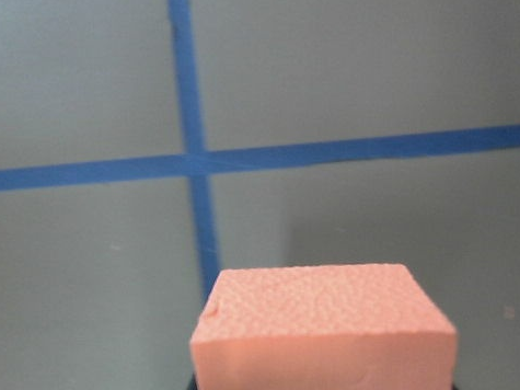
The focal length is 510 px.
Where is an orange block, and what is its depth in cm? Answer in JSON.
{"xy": [324, 364], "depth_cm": 11.4}
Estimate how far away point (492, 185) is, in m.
0.212
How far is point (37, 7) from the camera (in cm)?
22.8
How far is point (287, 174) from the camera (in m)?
0.222
